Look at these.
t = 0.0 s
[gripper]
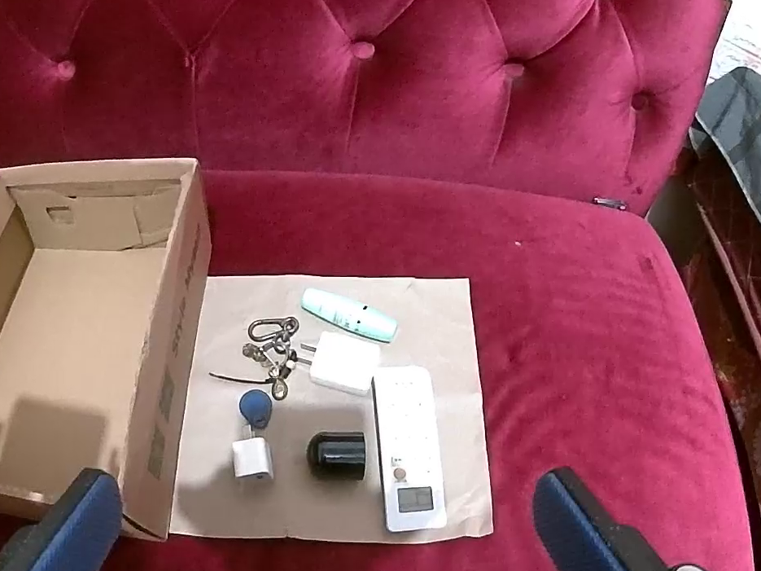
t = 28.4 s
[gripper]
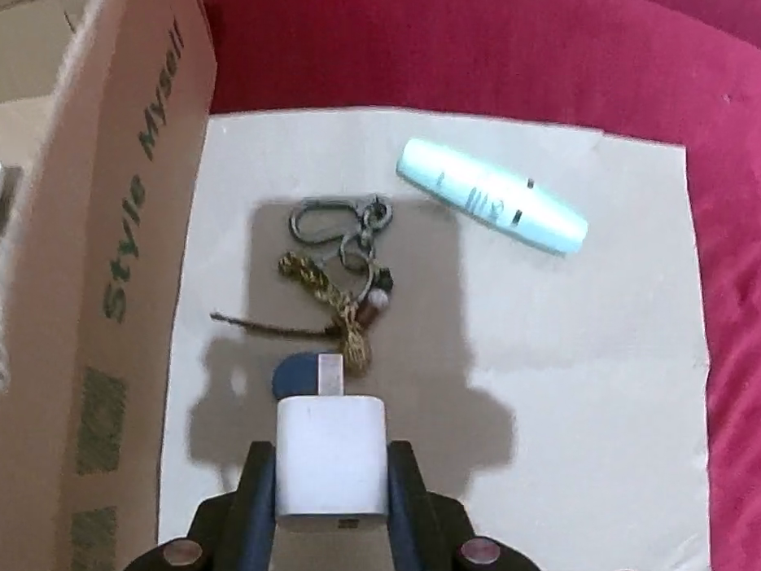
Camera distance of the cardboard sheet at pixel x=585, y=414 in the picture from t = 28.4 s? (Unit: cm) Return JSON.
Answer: {"value_cm": 20}
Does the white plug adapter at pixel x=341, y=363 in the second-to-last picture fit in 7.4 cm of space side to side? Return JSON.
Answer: {"value": true}
